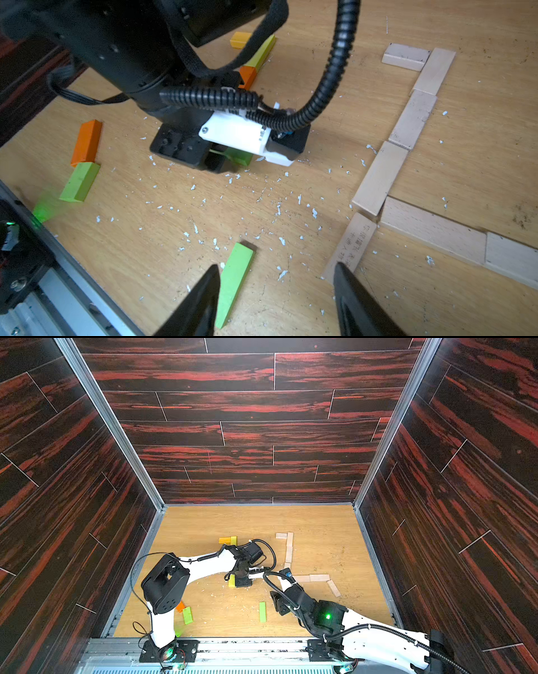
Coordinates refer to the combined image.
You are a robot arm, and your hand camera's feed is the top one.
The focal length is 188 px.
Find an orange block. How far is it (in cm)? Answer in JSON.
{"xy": [87, 143], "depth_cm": 33.5}
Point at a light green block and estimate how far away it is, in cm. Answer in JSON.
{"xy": [80, 181], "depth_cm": 30.0}
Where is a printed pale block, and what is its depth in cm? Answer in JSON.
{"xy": [352, 244], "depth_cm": 19.9}
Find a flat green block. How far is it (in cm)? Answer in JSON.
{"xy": [236, 280], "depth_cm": 20.5}
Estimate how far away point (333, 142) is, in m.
0.267
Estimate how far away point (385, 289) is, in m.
0.189
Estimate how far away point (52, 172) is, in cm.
33.9
